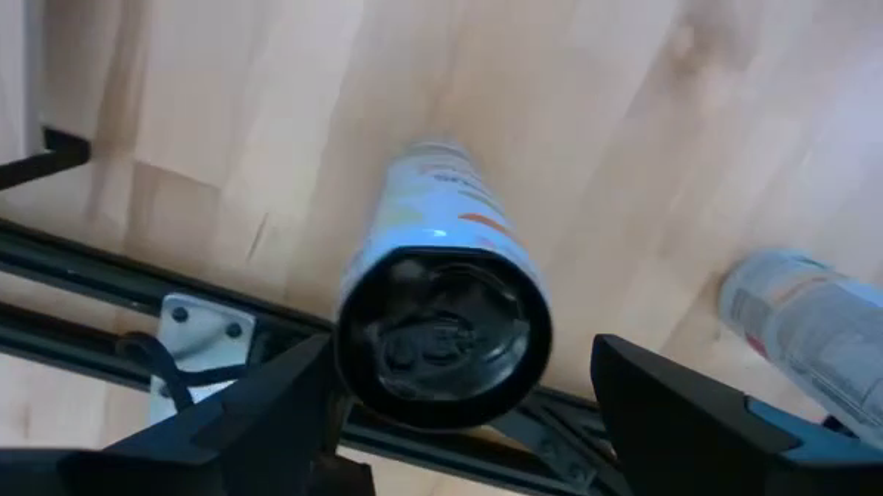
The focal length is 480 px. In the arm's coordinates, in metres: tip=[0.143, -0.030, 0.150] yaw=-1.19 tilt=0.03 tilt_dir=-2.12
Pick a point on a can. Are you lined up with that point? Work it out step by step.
Can: at (805, 312)
Going straight down, the gripper lands at: (456, 343)
Gap right in the picture ≈ 0.179 m
Gap up in the picture ≈ -0.044 m (measured parallel to the ground, though from here the point appears above the landing spot)
Picture right, in the arm's axes = (cos(yaw), sin(yaw)) = (cos(-1.19), sin(-1.19)) = (0.372, -0.928)
Picture up, in the arm's axes = (-sin(yaw), cos(yaw)) = (0.928, 0.372)
Move = gap right × picture right + gap up × picture up = 0.179 × (0.372, -0.928) + (-0.044) × (0.928, 0.372) = (0.026, -0.182) m
Target = tip + move = (0.143, -0.030) + (0.026, -0.182) = (0.169, -0.212) m
Length of the move = √(0.026² + (-0.182)²) = 0.184 m
Lined up (within 0.02 m)? 0.184 ≥ 0.02, so no
